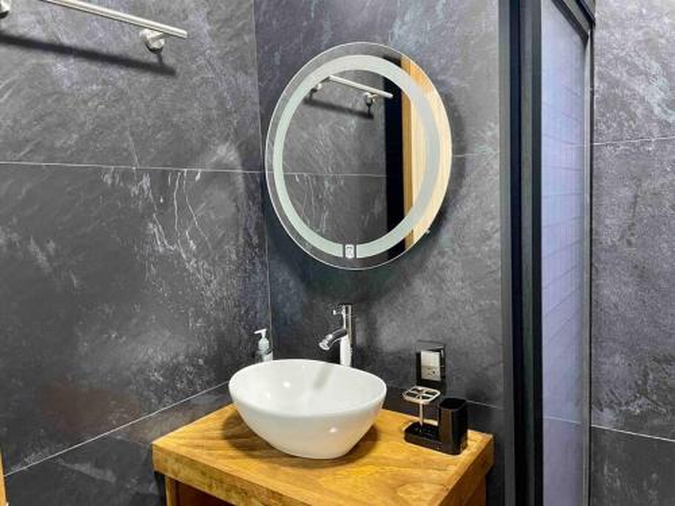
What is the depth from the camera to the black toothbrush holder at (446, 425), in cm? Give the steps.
Edges: (435, 389), (435, 450)
Actual span across the line of sight ~ 14.7 cm
Span in the image = 450 - 389 = 61 px
Focal length ~ 500 px
Depth = focal length * actual span / span in the image = 500 * 14.7 / 61 = 120.5 cm
